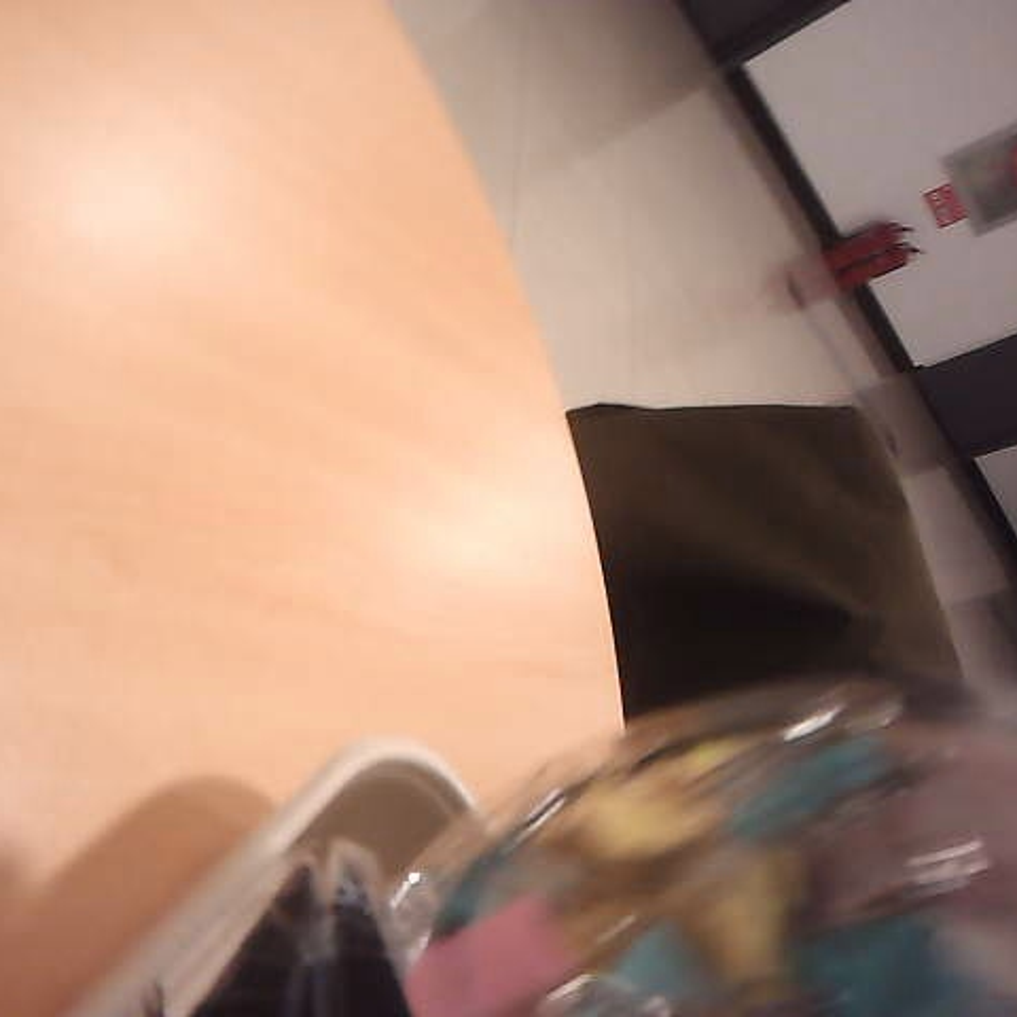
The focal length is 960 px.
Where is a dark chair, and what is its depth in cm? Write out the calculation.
Position in the image: (753, 541)
Endpoints: (759, 406), (768, 679)
Span in pixels = √((768 − 759)² + (679 − 406)²) = 273 px
Physical span ≈ 20.6 cm
Distance from the camera = focal length × physical span / span in pixels = 960 × 20.6 / 273 = 72.4 cm
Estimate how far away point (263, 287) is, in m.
0.324
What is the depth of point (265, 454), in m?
0.299
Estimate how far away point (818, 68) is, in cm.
390.6
